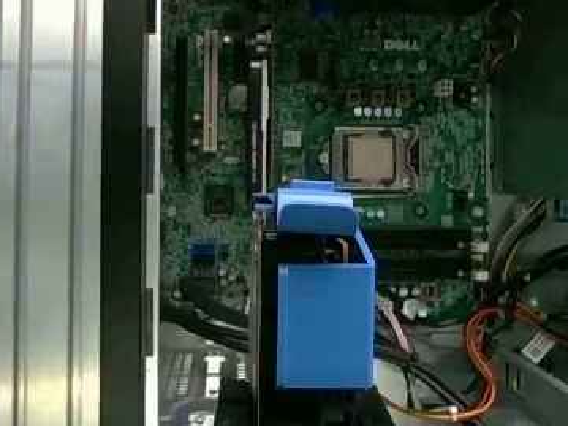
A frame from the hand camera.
**how far behind pixel <320, 206>, depth-wise, is pixel <337, 117> in mm? Leave out the unit.**
322

**How far does pixel <48, 376> lie from the point of view of this shot in mm? Leave out the unit.**
458

**Depth to pixel <217, 268>, please. In mm, please. Leave out the unit.**
448

